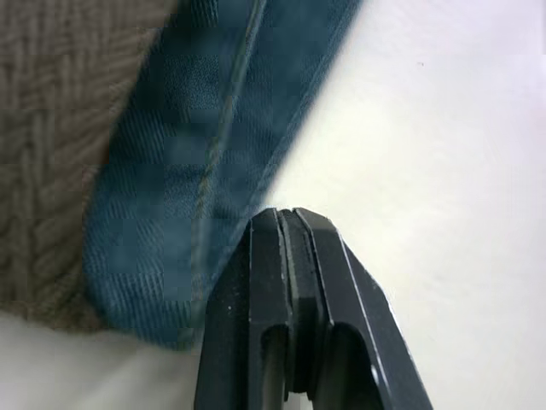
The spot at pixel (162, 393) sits 8.2 cm from the camera.
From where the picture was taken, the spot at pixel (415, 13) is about 13.7 cm away.
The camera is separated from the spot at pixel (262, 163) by 9.9 cm.
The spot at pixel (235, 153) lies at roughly 9.4 cm from the camera.
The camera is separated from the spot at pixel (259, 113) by 10.0 cm.
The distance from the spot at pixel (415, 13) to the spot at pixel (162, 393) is 16.2 cm.
